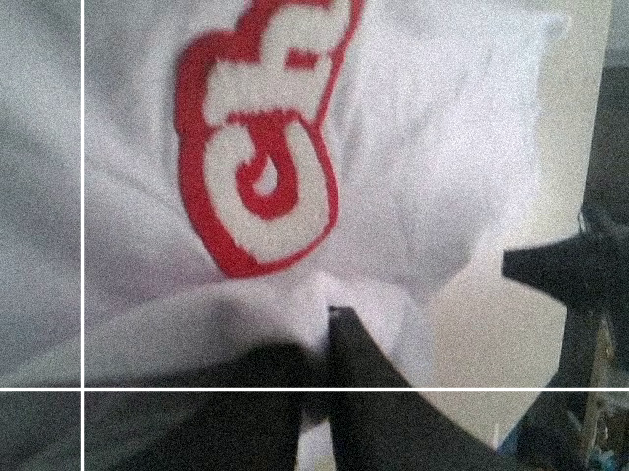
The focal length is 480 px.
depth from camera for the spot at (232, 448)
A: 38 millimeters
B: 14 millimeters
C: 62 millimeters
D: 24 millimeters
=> C: 62 millimeters
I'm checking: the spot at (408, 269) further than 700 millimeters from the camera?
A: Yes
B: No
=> B: No
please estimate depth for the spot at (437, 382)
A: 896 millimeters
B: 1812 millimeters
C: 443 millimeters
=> C: 443 millimeters
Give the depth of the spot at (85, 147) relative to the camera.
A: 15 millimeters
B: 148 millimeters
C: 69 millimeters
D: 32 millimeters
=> B: 148 millimeters
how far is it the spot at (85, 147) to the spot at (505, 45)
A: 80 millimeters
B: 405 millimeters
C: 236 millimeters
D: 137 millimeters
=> B: 405 millimeters
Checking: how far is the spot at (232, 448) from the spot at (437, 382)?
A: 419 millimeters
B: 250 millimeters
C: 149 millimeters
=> A: 419 millimeters
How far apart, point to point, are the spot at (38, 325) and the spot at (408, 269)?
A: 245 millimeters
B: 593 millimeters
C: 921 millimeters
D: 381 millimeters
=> A: 245 millimeters
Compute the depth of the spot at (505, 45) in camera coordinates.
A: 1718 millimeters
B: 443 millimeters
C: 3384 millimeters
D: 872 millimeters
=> B: 443 millimeters
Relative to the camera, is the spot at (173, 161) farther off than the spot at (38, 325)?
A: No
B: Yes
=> B: Yes
